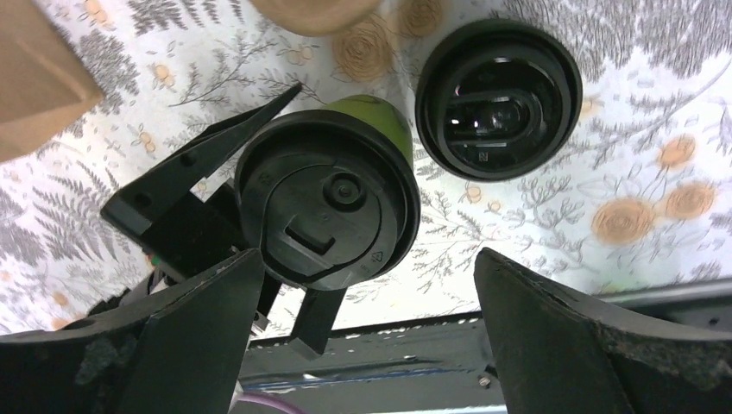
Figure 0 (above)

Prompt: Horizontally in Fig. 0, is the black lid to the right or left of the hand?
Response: Right.

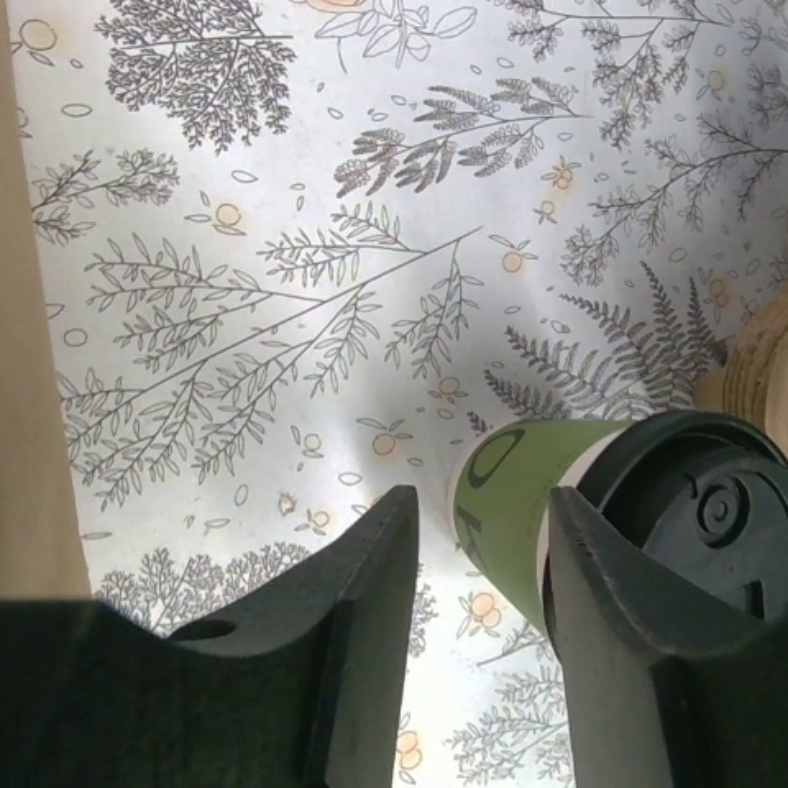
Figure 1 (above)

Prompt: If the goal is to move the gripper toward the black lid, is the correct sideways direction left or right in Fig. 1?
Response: Right.

